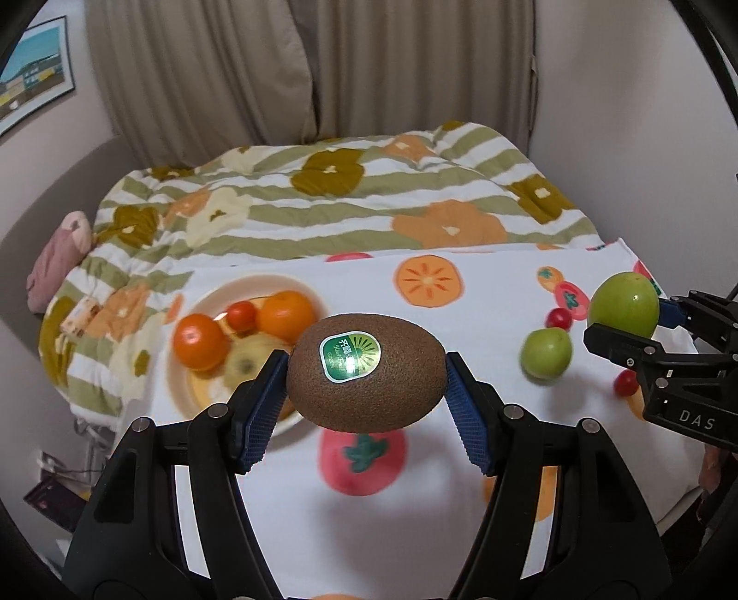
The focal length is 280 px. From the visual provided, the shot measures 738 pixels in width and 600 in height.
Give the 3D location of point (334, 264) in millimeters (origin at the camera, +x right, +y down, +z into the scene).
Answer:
(-43, -25, 375)

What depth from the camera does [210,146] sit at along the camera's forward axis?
3.803ft

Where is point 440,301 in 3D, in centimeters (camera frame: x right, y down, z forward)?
(8.3, 2.1, 31.3)

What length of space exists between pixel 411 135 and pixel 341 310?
39.84 inches

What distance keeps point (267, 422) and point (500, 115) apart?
150.0cm

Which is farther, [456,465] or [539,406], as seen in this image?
[539,406]

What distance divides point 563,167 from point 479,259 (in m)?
0.999

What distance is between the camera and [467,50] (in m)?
0.876

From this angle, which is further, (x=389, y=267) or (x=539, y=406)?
(x=389, y=267)

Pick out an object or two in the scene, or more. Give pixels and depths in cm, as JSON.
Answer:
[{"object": "striped floral quilt", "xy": [350, 203], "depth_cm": 77.7}, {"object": "yellowish pale fruit", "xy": [249, 360], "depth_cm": 20.6}, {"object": "green oval sticker", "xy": [366, 372], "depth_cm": 9.1}, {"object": "smaller green round fruit", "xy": [546, 353], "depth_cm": 21.1}]

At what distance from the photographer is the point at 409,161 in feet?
2.851

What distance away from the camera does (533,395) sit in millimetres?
225

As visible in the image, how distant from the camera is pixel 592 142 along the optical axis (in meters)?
0.702

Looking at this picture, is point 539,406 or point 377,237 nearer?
point 539,406

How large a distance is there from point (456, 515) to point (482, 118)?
1463 mm

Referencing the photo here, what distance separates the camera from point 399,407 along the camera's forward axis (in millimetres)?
90

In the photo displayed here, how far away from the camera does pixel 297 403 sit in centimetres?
9.5

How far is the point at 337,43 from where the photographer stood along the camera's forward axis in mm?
855
